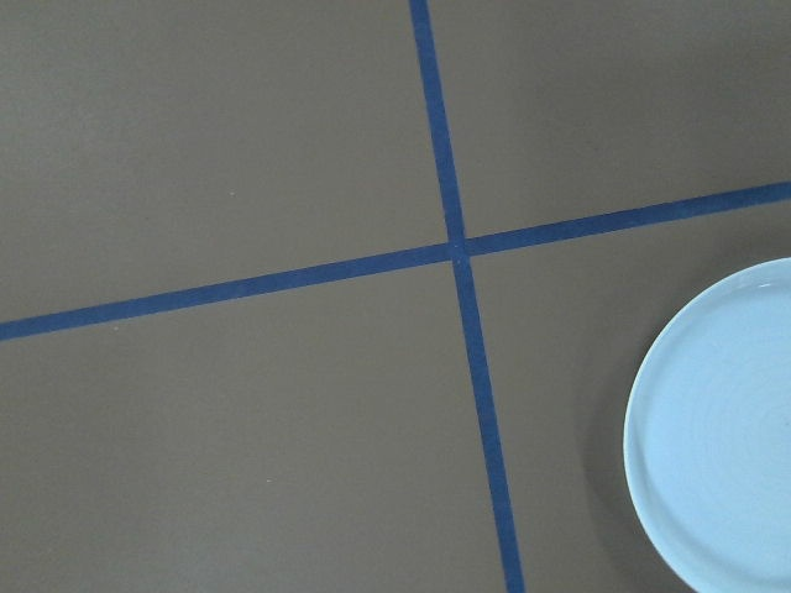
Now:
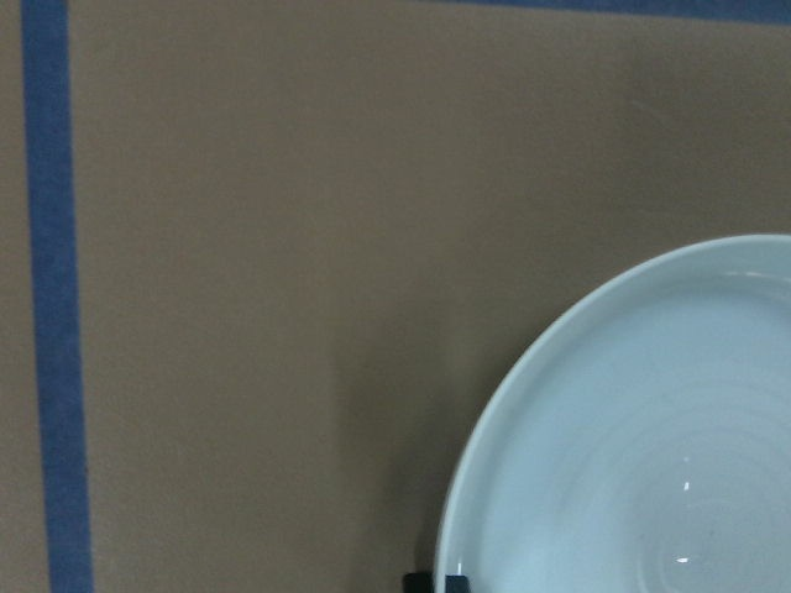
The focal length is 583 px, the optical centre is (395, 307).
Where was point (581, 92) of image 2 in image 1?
[706, 249]
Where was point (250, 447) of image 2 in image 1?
[563, 445]
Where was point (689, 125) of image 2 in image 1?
[770, 255]
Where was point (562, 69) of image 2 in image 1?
[694, 240]
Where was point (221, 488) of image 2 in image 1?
[552, 466]
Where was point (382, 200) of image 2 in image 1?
[610, 320]
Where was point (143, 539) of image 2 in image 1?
[520, 492]
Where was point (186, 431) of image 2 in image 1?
[533, 440]
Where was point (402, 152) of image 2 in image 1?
[617, 296]
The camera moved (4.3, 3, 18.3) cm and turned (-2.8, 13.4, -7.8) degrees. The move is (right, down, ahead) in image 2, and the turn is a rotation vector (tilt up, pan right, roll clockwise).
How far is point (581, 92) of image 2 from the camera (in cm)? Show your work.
In image 1: (706, 249)
Lens distortion: small
With the camera's turn undone = (706, 249) rotated by (2.8, -13.4, 7.8) degrees = (555, 257)
Disparity in y = 257 - 92 = 165 px
Pixels from centre = 257 - 307 = -50 px
Depth = (focal length * move down - pixels from centre * move ahead) / disparity = (583 * 3 - (-50) * 18.3) / 165 = (1749 - (-915)) / 165 = 2664 / 165 = 16.1 cm
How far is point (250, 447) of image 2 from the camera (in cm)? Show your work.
In image 1: (563, 445)
Lens distortion: small
With the camera's turn undone = (563, 445) rotated by (2.8, -13.4, 7.8) degrees = (404, 422)
Disparity in x = 404 - 250 = 154 px
Pixels from centre = 404 - 395 = 9 px
Depth = (focal length * move right - pixels from centre * move ahead) / disparity = (583 * 4.3 - 9 * 18.3) / 154 = (2506.9 - 164.7) / 154 = 2342.2 / 154 = 15.2 cm
